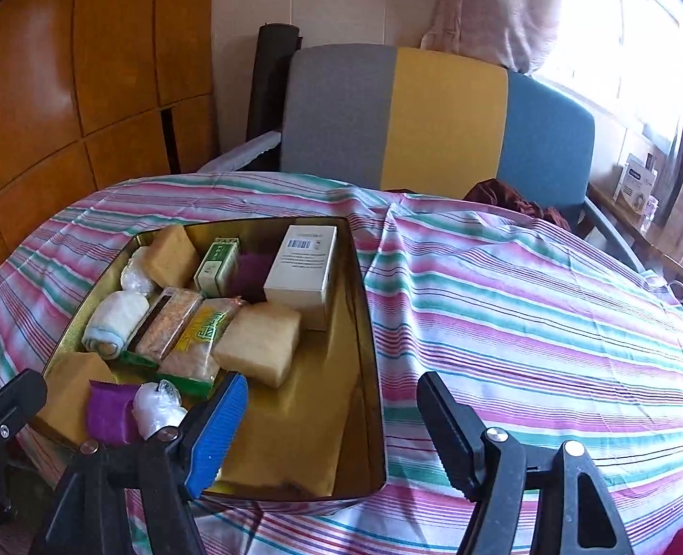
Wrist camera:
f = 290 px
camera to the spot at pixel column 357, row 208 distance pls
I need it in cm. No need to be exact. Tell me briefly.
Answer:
Looks like 42 cm.
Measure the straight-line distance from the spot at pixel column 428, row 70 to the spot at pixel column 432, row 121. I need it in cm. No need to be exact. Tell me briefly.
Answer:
roughly 18 cm
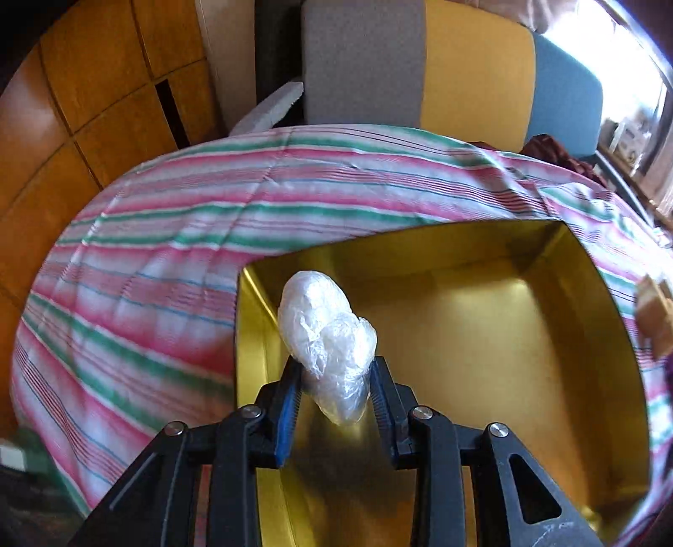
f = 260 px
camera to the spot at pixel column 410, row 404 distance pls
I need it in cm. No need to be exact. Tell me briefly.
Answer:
Looks like 8 cm.
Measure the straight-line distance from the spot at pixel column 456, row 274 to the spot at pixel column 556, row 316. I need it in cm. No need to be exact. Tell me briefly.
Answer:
roughly 11 cm
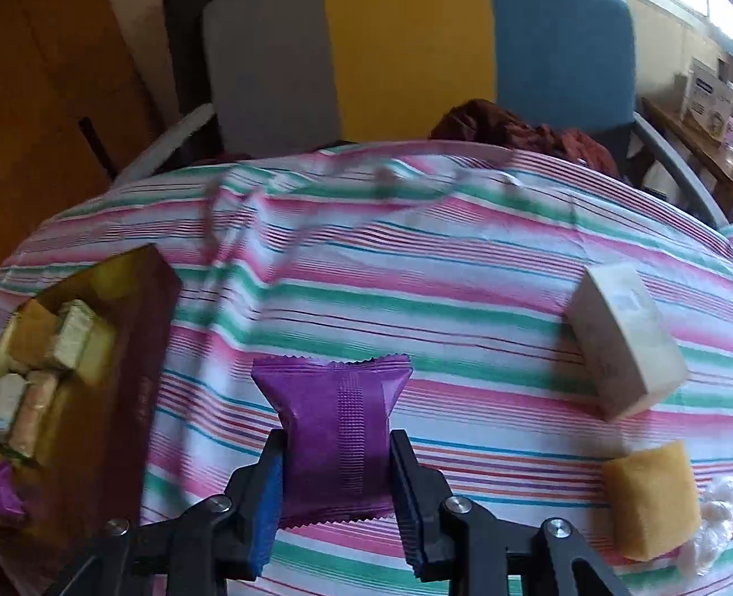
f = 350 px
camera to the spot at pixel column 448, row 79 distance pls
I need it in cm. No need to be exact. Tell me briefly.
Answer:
Looks like 66 cm.
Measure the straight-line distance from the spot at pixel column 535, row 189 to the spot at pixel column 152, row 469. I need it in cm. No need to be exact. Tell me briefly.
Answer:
roughly 40 cm
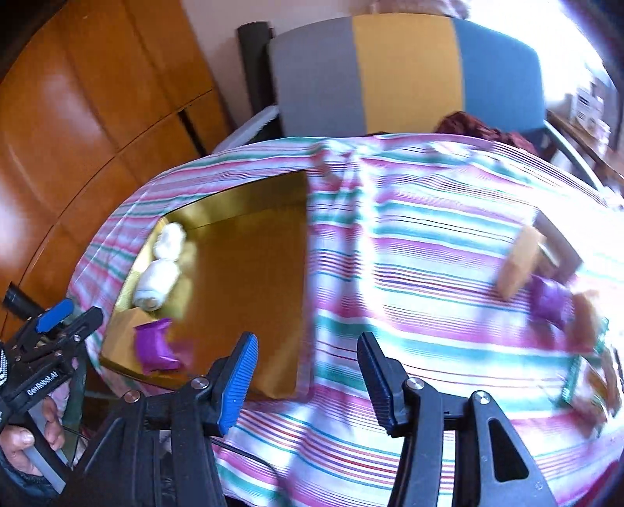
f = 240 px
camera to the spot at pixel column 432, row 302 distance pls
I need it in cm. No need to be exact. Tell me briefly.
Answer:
Looks like 21 cm.
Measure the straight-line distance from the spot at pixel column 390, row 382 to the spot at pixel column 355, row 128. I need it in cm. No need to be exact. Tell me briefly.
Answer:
roughly 96 cm
